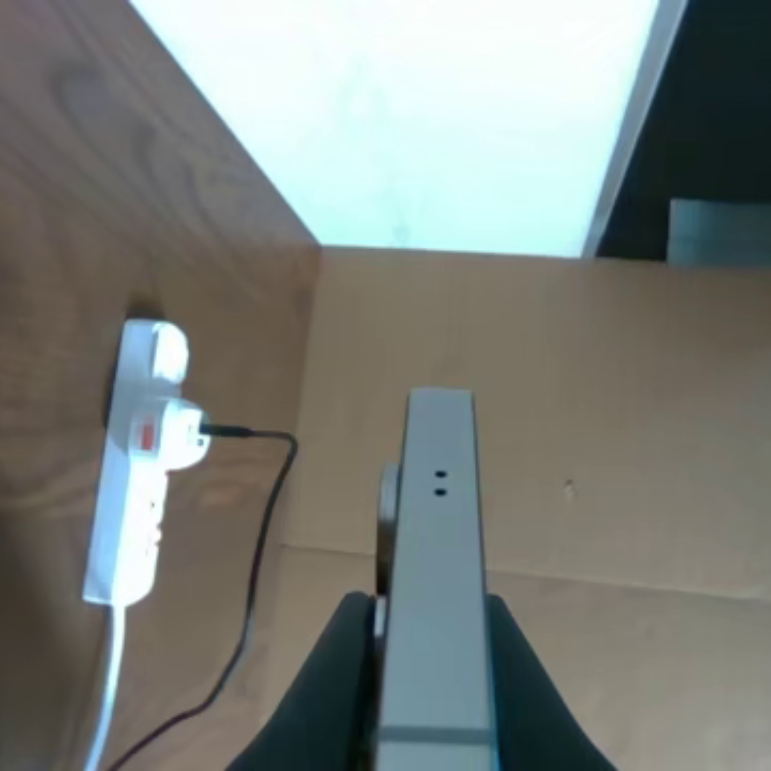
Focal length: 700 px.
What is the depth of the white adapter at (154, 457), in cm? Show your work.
Physical span: about 21.2 cm
Endpoints: (134, 603), (173, 327)
Span in pixels = sqrt((173 - 134)^2 + (603 - 327)^2) = 279 px
Distance from the camera = focal length * physical span / span in pixels = 700 * 21.2 / 279 = 53.2 cm
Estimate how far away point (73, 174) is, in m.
0.451
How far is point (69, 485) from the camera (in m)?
0.474
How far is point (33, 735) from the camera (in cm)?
45.3
